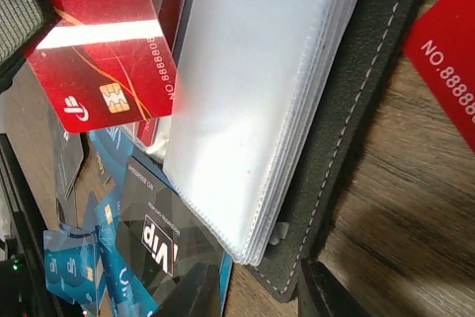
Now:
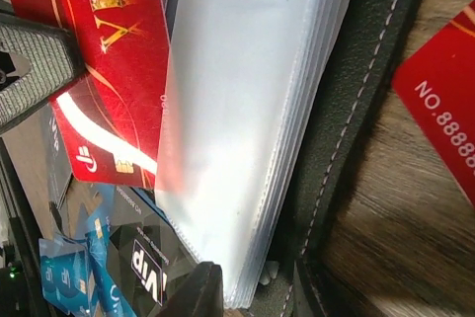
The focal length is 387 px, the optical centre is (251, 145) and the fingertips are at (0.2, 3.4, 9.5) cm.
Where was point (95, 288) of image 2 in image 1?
[103, 274]
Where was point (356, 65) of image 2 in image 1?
[371, 36]
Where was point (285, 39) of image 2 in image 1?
[304, 11]
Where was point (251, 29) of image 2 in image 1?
[269, 2]
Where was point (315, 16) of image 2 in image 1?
out of view
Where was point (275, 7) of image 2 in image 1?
out of view
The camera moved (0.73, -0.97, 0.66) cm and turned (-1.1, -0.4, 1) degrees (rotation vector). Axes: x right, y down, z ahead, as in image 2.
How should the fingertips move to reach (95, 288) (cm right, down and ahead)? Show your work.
In image 1: (103, 274)
Lens distortion: small
Corrected for the turn = (103, 274) rotated by (1.1, 0.4, -1) degrees = (109, 268)
Disparity in y = 268 - 288 = -20 px
Pixels from centre = 268 - 145 = 123 px
Depth = (focal length * move down - pixels from centre * move ahead) / disparity = (387 * (-0.97) - 123 * 0.66) / (-20) = (-375.39 - 81.18) / (-20) = -456.57 / (-20) = 22.8 cm
Right of the camera: about -9.3 cm
Down from the camera: about 8.6 cm
Offset = (right, down, depth) - fingertips = (-9.3, 8.6, 22.8) - (0.2, 3.4, 9.5) = (-9.5, 5.2, 13.3) cm
Would closing now pinch that exact spot? no
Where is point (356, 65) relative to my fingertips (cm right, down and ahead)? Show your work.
In image 1: (371, 36)
Lens distortion: small
Corrected for the turn = (371, 36) rotated by (1.1, 0.4, -1) degrees = (373, 26)
Disparity in y = 26 - 65 = -39 px
Pixels from centre = 26 - 145 = -119 px
Depth = (focal length * move down - pixels from centre * move ahead) / disparity = (387 * (-0.97) - (-119) * 0.66) / (-39) = (-375.39 - (-78.54)) / (-39) = -296.85 / (-39) = 7.6 cm
Right of the camera = (x - centre x) * depth / focal length = (356 - 251) * 7.6 / 387 = 2.1 cm
Down from the camera = (y - centre y) * depth / focal length = (65 - 145) * 7.6 / 387 = -1.6 cm
Offset = (right, down, depth) - fingertips = (2.1, -1.6, 7.6) - (0.2, 3.4, 9.5) = (1.9, -5.0, -1.9) cm
Would closing now pinch that exact spot? no
